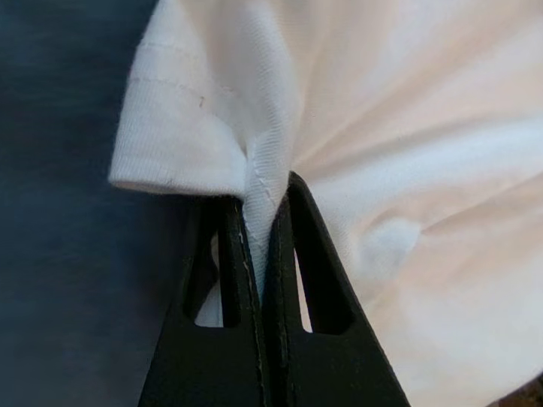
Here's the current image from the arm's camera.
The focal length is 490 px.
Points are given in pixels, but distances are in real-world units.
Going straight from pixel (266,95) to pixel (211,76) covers 0.014 m.
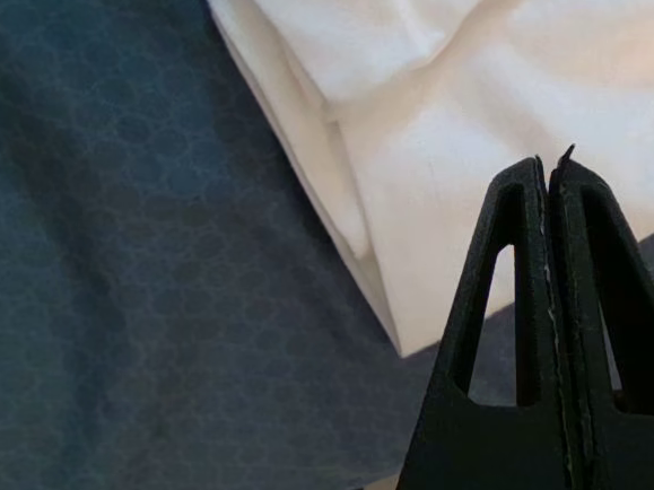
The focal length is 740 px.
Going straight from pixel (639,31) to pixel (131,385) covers 0.152 m.
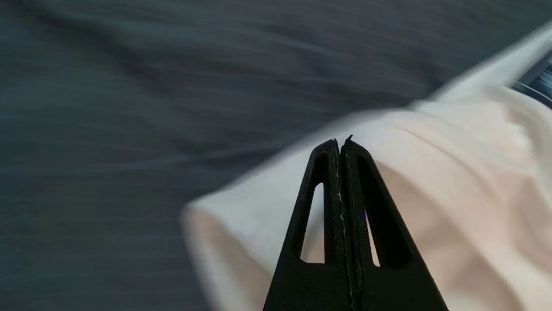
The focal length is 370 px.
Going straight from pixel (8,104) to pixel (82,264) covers 0.063 m.
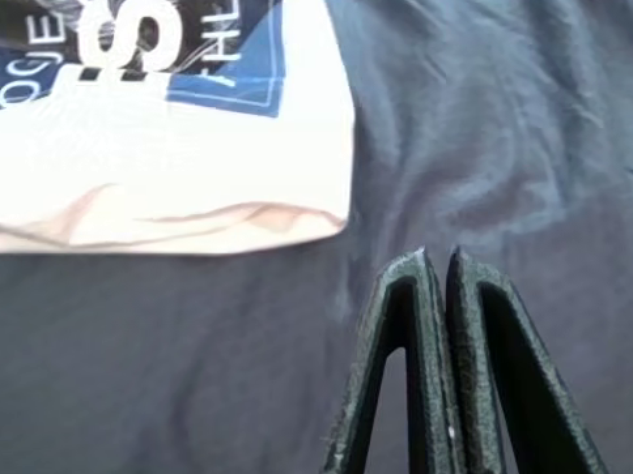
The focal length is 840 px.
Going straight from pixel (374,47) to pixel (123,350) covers 0.193 m.
